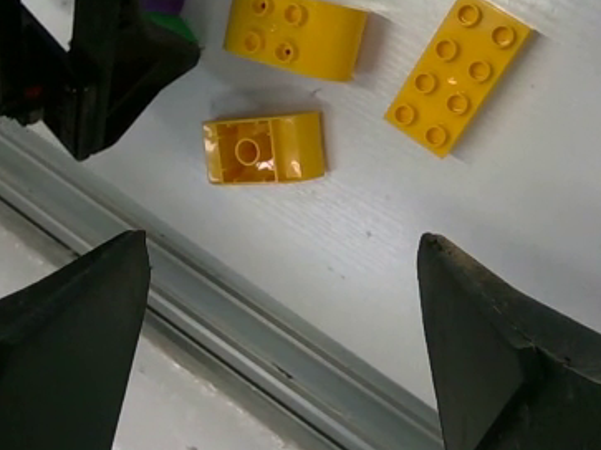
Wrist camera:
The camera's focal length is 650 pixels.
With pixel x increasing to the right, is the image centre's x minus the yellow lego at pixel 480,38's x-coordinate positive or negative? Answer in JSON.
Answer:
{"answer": "negative"}
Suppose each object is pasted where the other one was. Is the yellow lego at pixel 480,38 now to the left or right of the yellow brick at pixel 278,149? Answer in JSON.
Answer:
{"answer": "left"}
